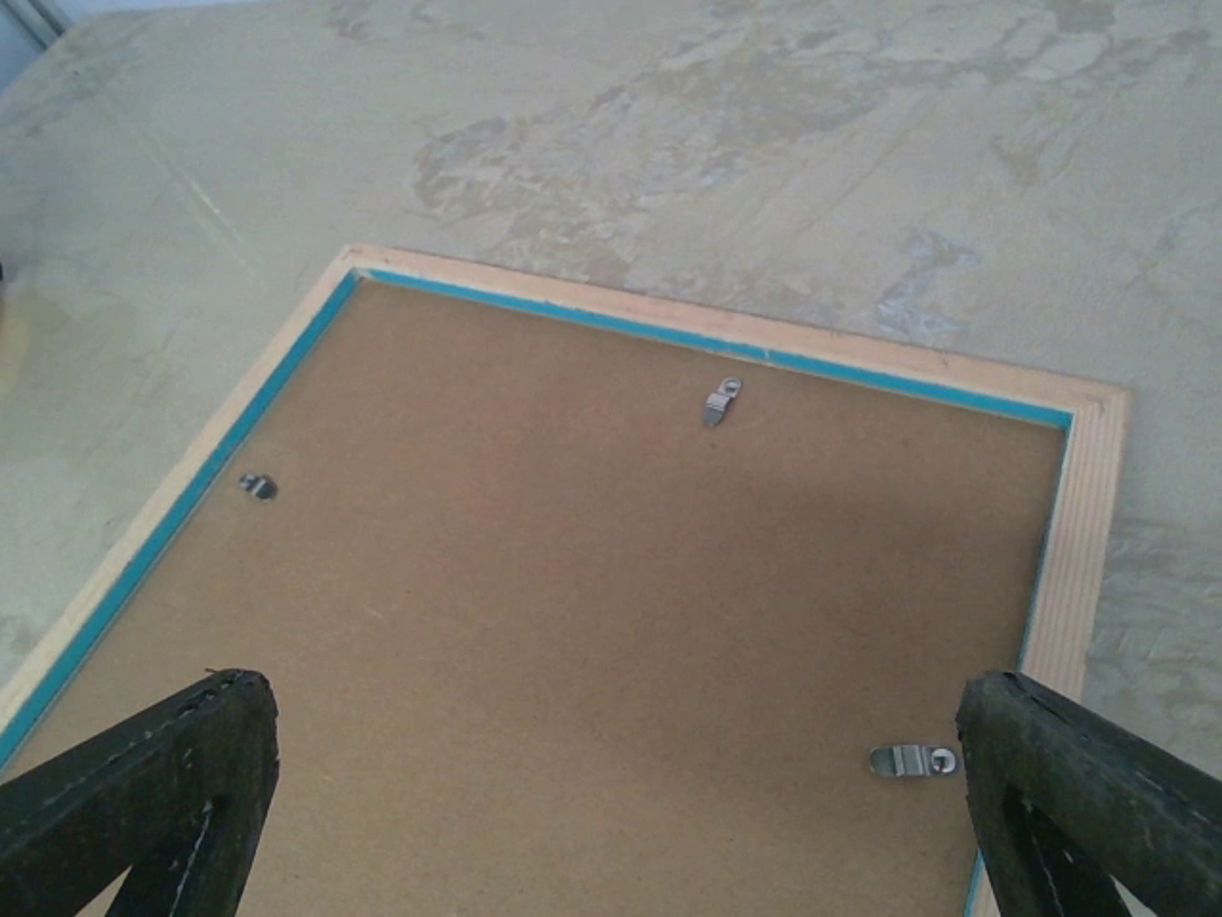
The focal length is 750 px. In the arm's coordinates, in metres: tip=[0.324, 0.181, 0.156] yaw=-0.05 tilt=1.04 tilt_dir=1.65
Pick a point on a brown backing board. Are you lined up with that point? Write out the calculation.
Brown backing board: at (592, 644)
Going straight down, the gripper lands at: (716, 834)
Gap right in the picture ≈ -0.037 m
Gap up in the picture ≈ 0.055 m
Picture right, in the arm's axes = (cos(yaw), sin(yaw)) = (cos(-0.05), sin(-0.05)) = (0.999, -0.050)
Picture up, in the arm's axes = (-sin(yaw), cos(yaw)) = (0.050, 0.999)
Move = gap right · picture right + gap up · picture up = -0.037 · (0.999, -0.050) + 0.055 · (0.050, 0.999) = (-0.034, 0.057) m
New position = tip + move = (0.324, 0.181) + (-0.034, 0.057) = (0.290, 0.238) m
Length of the move = √((-0.034)² + 0.057²) = 0.066 m
Lined up (within 0.02 m)? 0.066 ≥ 0.02, so no
